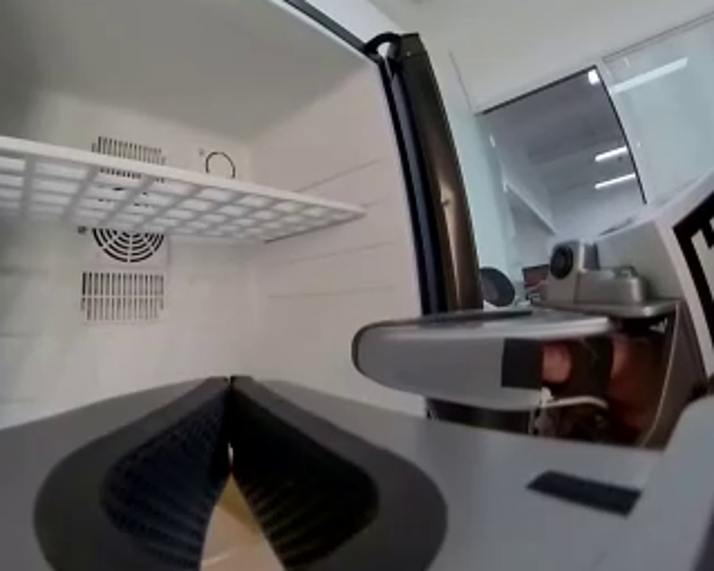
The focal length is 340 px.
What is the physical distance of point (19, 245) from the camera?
0.194m

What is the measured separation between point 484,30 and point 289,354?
286.6cm

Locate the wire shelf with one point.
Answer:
(101, 178)

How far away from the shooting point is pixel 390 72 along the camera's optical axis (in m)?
0.336

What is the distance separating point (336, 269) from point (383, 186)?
0.317ft

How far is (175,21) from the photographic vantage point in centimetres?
18.9

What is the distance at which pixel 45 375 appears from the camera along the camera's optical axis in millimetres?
216

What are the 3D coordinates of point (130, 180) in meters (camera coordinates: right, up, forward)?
(-0.130, 0.061, 0.160)

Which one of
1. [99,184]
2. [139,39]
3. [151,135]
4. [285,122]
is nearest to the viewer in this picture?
[99,184]

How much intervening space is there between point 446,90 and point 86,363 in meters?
2.305

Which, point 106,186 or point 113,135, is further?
point 113,135

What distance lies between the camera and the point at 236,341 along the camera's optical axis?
39.7cm

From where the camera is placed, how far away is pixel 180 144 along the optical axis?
13.28 inches

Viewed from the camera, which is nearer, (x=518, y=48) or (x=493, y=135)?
(x=518, y=48)

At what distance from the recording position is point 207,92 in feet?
0.959

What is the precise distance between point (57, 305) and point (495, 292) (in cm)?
114.4

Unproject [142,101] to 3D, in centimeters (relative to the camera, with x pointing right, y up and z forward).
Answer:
(-21.7, 19.6, 27.1)

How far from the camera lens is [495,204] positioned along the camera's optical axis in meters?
2.254
